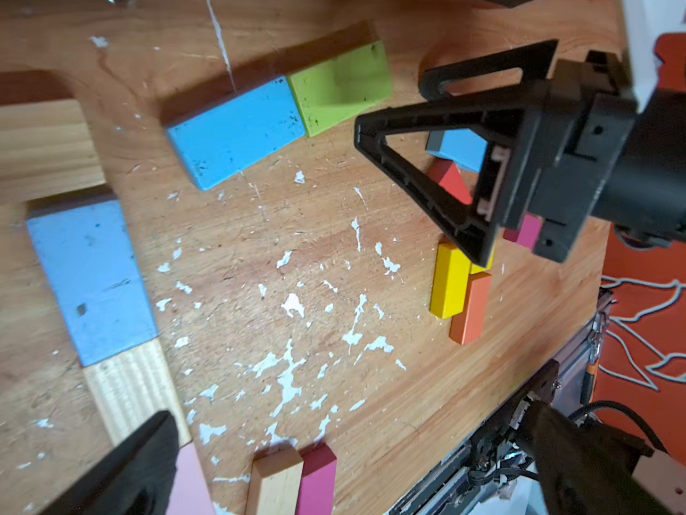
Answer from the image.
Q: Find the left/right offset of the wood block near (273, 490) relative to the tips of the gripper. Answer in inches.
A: Best guess: 2.0 in to the left.
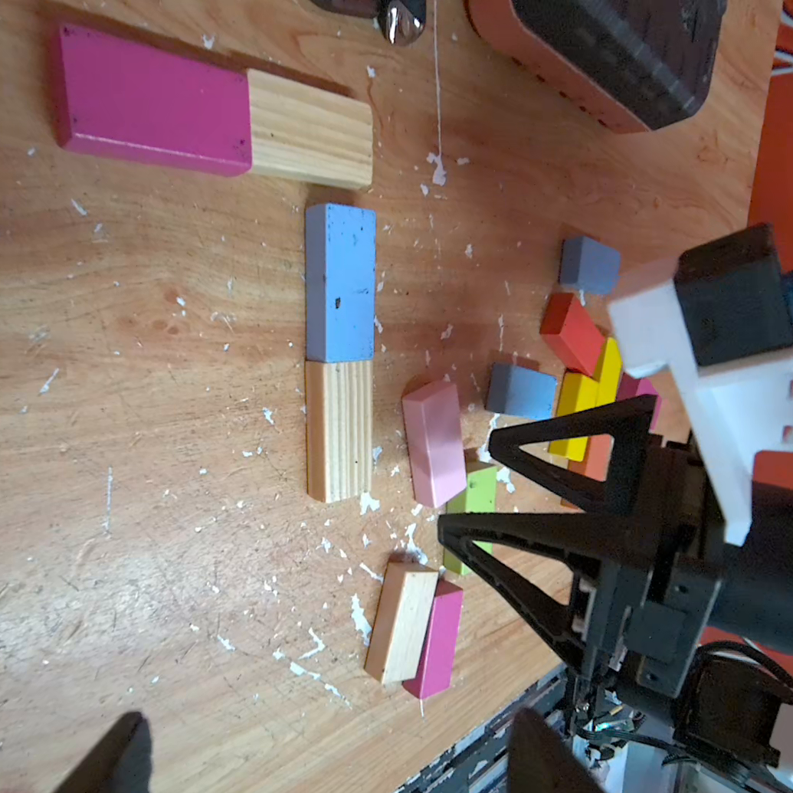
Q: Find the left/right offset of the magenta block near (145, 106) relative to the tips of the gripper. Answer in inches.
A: Best guess: 2.2 in to the left.
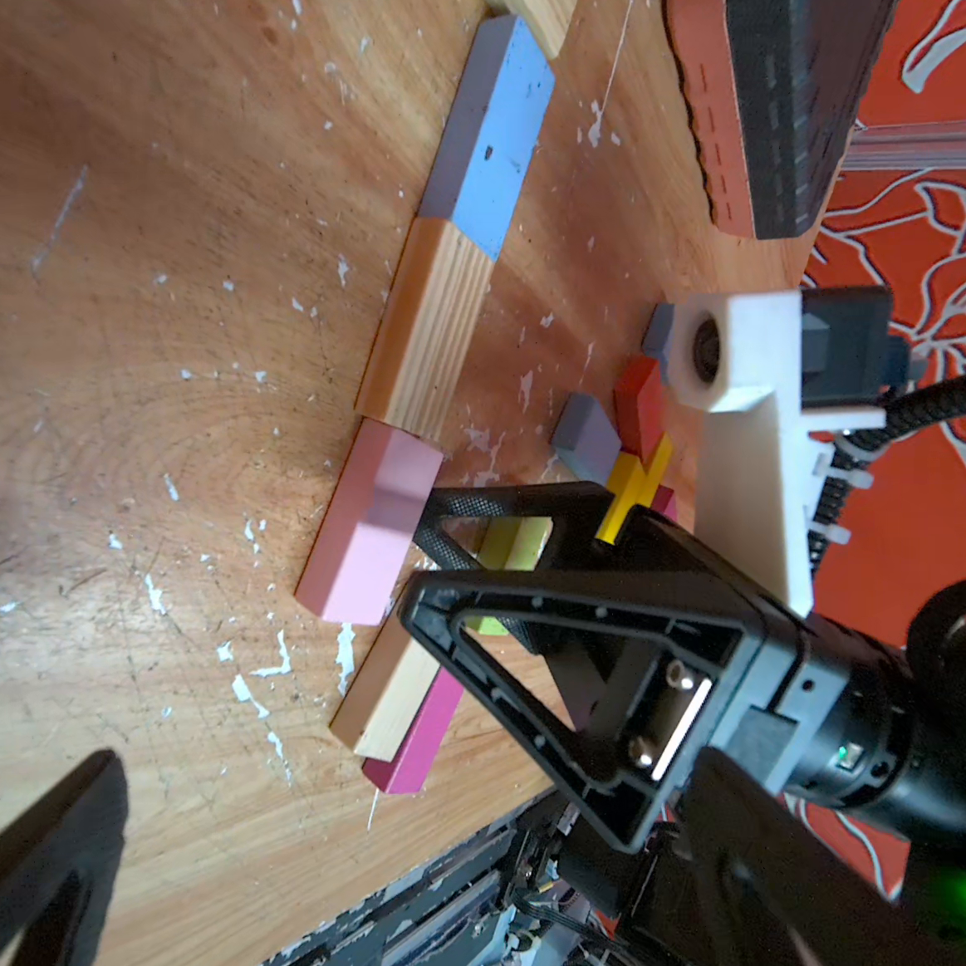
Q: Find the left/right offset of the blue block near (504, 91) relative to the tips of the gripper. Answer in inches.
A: Best guess: 1.2 in to the right.
